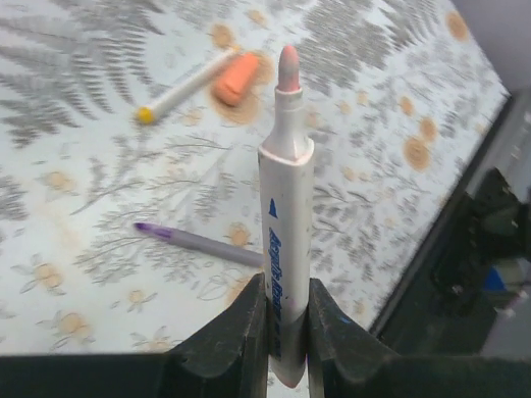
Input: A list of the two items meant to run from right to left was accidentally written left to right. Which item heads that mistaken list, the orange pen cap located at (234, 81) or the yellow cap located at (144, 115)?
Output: The yellow cap.
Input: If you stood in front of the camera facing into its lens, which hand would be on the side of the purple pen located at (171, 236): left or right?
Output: Right.
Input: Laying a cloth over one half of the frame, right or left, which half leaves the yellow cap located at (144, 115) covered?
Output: Left.
